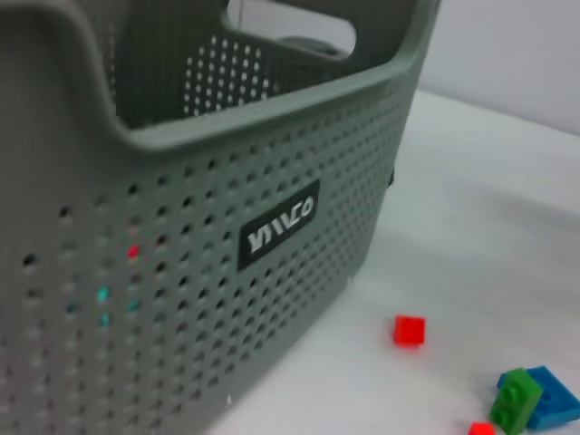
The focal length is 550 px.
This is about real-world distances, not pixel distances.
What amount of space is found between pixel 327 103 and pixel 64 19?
11.6 cm

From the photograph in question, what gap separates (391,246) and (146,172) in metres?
0.310

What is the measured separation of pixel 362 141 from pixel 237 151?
105mm

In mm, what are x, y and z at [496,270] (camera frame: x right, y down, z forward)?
(162, 37, 424)

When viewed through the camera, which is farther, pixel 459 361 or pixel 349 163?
pixel 459 361

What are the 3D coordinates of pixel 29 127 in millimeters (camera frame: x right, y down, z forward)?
(-52, -19, 114)

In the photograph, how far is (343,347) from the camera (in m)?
0.321

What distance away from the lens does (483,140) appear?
0.701 m

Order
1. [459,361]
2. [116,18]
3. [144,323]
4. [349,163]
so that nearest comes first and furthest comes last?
[144,323] → [349,163] → [459,361] → [116,18]

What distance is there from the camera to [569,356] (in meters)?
0.345

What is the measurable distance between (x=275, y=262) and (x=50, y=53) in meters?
0.142

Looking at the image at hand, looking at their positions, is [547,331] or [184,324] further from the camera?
[547,331]

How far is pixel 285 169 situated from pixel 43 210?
100 millimetres

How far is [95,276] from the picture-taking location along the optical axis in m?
0.151

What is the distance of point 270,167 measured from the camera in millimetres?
199

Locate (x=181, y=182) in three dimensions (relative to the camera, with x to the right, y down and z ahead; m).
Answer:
(-0.030, -0.011, 0.163)

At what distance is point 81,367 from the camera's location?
16.1cm

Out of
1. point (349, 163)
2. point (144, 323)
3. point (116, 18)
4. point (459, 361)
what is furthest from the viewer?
point (116, 18)

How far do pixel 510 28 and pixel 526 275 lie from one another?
0.504 meters

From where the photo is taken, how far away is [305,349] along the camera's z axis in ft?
1.030

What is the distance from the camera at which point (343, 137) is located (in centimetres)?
24.5

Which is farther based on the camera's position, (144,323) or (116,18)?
(116,18)

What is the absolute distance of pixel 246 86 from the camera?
426mm
